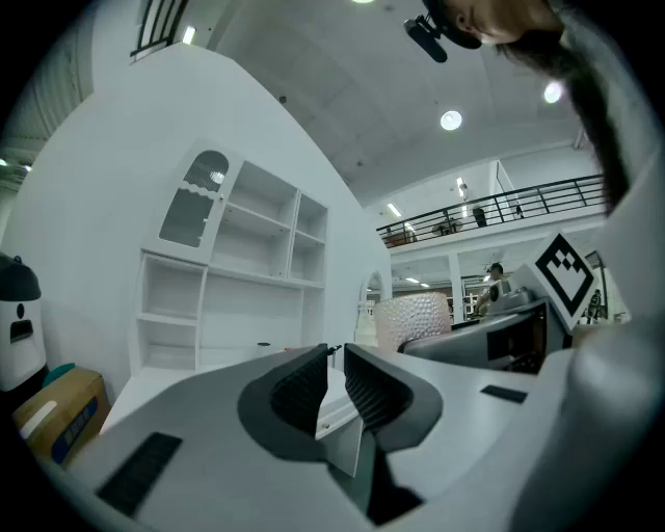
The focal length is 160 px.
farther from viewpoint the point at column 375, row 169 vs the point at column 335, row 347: the point at column 375, row 169
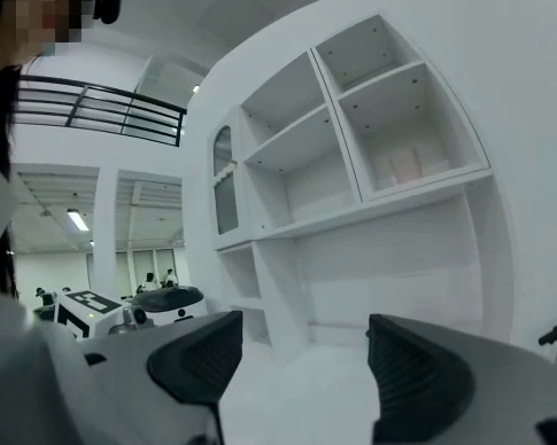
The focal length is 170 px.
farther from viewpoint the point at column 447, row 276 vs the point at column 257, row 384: the point at column 257, row 384
